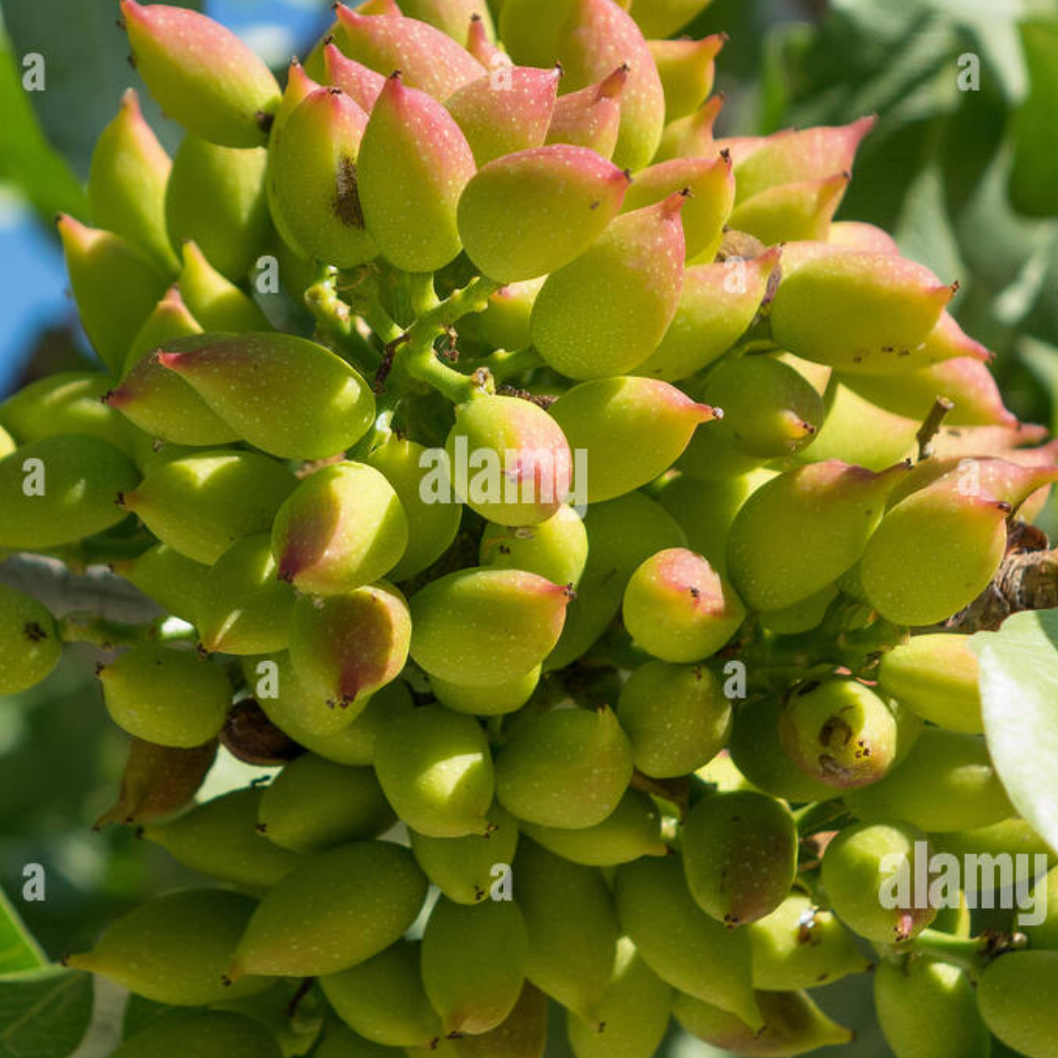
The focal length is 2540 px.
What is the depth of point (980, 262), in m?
0.39
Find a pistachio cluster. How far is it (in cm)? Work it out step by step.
Position in the image: (504, 563)
Edges: (200, 16), (737, 1049)
Size in the image = √((737 − 200)² + (1049 − 16)²) = 1164 px
Real size ≈ 12.1 cm
Distance = focal length × real size / size in the image = 2540 × 12.1 / 1164 = 26.4 cm
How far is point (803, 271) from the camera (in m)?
0.27
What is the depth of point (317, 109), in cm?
25.7
